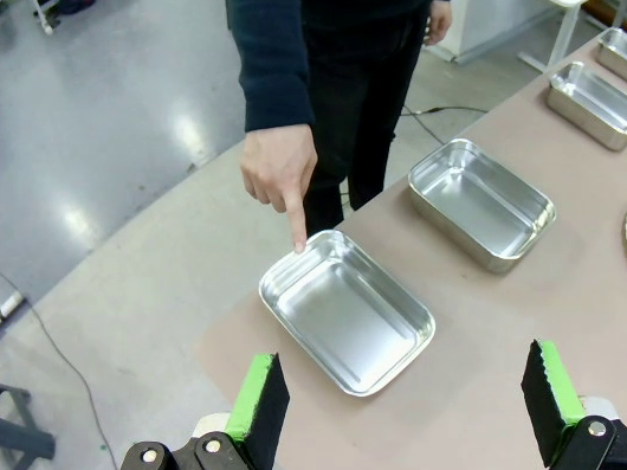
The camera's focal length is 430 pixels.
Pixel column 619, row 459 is 0.39 m above the work surface.
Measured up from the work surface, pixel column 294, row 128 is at 0.16 m.
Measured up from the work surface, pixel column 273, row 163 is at 0.14 m.
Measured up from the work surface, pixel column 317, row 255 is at 0.03 m.
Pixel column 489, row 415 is 0.00 m above the work surface.
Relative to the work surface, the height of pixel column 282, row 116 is 0.17 m.
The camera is 0.49 m above the work surface.
